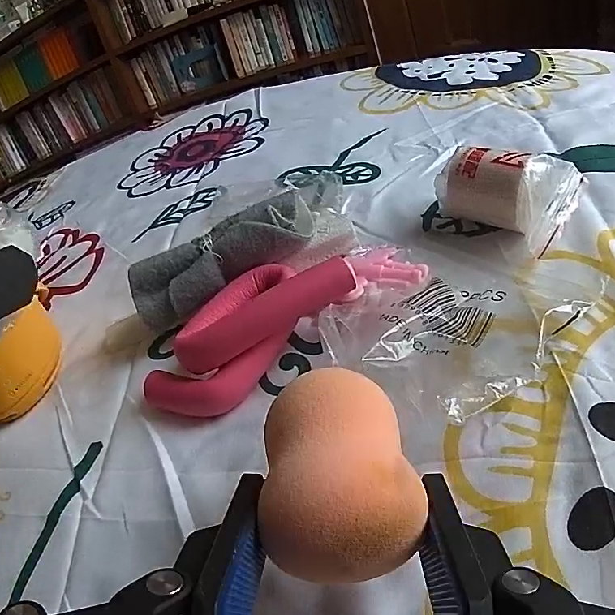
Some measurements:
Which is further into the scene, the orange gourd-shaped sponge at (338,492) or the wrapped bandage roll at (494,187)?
the wrapped bandage roll
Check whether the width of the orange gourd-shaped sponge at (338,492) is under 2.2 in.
yes
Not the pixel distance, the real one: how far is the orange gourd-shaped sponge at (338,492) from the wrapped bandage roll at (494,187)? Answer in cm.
16.2 cm
